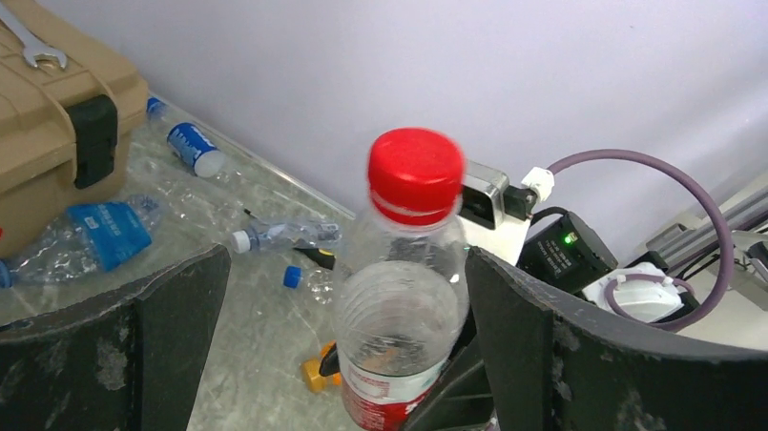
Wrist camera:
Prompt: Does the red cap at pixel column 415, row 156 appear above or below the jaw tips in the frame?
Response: above

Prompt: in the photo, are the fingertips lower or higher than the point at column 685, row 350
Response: higher

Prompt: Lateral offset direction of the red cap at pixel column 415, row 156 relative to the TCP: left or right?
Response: right

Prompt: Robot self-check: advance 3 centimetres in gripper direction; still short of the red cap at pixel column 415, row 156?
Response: no

